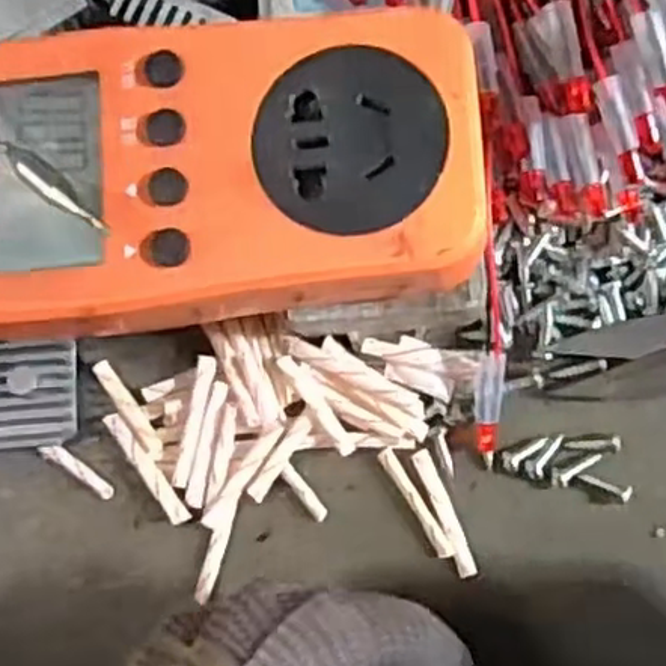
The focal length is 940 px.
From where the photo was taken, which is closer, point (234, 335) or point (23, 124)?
point (23, 124)

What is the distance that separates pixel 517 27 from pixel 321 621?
150 millimetres

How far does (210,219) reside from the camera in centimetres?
20.3

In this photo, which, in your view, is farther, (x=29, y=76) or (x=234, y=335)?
(x=234, y=335)

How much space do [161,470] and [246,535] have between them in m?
0.029

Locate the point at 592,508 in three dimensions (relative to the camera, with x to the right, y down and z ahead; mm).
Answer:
(70, 47, 252)

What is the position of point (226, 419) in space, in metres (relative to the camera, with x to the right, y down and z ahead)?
(-0.029, 0.024, 0.257)

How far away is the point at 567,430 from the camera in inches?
10.04

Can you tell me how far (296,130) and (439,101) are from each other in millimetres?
32

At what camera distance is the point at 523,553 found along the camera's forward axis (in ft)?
0.823

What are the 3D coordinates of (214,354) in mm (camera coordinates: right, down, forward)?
(-32, 6, 257)

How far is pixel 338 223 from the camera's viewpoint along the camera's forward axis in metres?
0.199

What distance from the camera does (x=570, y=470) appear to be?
0.250 meters

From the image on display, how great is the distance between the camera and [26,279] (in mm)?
208

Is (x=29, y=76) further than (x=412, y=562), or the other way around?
(x=412, y=562)

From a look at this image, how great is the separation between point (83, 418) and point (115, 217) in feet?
0.268

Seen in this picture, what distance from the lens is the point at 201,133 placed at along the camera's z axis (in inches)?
8.12

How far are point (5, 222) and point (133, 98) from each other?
0.040m

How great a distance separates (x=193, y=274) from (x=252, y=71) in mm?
47

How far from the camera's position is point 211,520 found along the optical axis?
0.256 m

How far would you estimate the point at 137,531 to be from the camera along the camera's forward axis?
261mm
